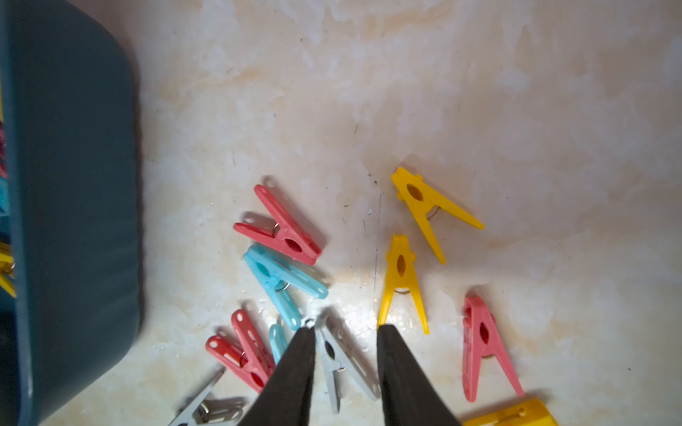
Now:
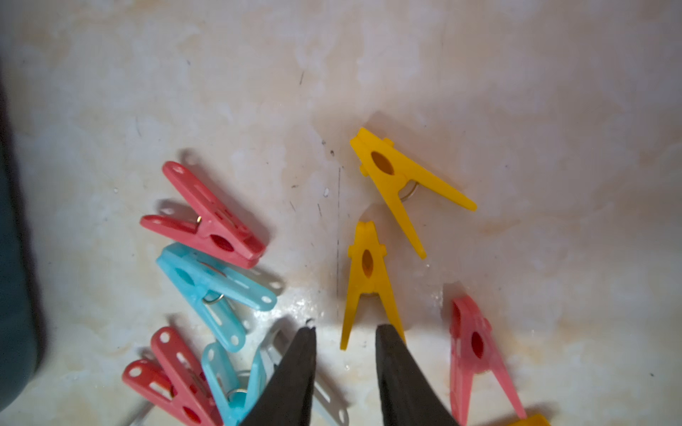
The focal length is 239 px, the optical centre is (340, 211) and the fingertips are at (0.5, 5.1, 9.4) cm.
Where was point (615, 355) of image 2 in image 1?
[598, 351]
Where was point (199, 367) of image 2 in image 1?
[262, 343]
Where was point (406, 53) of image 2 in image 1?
[433, 114]
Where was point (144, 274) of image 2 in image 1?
[225, 267]
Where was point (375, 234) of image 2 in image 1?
[408, 244]
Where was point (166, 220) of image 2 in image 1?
[249, 227]
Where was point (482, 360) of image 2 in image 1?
[488, 347]
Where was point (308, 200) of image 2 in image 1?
[356, 216]
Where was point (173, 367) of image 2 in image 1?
[246, 340]
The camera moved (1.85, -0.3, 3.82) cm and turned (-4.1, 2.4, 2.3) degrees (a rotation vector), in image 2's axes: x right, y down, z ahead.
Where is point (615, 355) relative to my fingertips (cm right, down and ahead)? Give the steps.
Match in image 1: (598, 351)
Lens distortion: small
Corrected for the turn = (598, 351) rotated by (4.1, -2.4, -2.3) degrees = (573, 314)
Shift in x = 573 - 615 = -42 px
Pixels from centre = 573 - 340 = 233 px
Depth = (focal length × move right - pixels from centre × move ahead) / shift = (239 × 1.85 - 233 × 3.82) / (-42) = (442.15 - 890.06) / (-42) = -447.91 / (-42) = 10.7 cm
Right of the camera ≈ 12.3 cm
Down from the camera ≈ 6.1 cm
From the fingertips = (right, down, depth) - fingertips = (12.3, 6.1, 10.7) - (0.5, 5.1, 9.4) = (11.8, 1.0, 1.3) cm
Would the fingertips close on that exact spot? no
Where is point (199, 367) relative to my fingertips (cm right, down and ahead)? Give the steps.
Match in image 1: (262, 343)
Lens distortion: small
Corrected for the turn = (262, 343) rotated by (4.1, -2.4, -2.3) degrees = (259, 326)
Shift in x = 259 - 199 = 60 px
Pixels from centre = 259 - 340 = -81 px
Depth = (focal length × move right - pixels from centre × move ahead) / shift = (239 × 1.85 - (-81) × 3.82) / 60 = (442.15 - (-309.42)) / 60 = 751.57 / 60 = 12.5 cm
Right of the camera ≈ -7.4 cm
Down from the camera ≈ 7.6 cm
From the fingertips = (right, down, depth) - fingertips = (-7.4, 7.6, 12.5) - (0.5, 5.1, 9.4) = (-7.9, 2.5, 3.1) cm
Would the fingertips close on that exact spot? no
